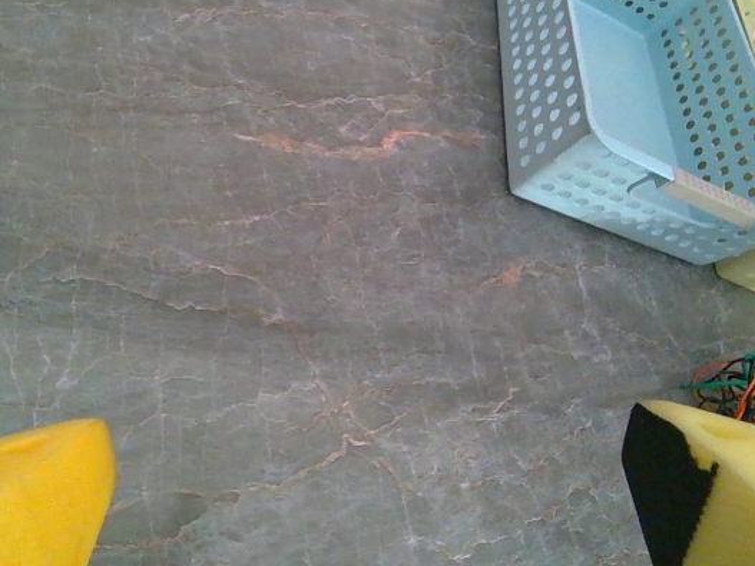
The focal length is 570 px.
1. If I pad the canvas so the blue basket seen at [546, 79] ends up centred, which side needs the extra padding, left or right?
right
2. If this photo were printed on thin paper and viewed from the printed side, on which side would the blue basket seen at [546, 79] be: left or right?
right
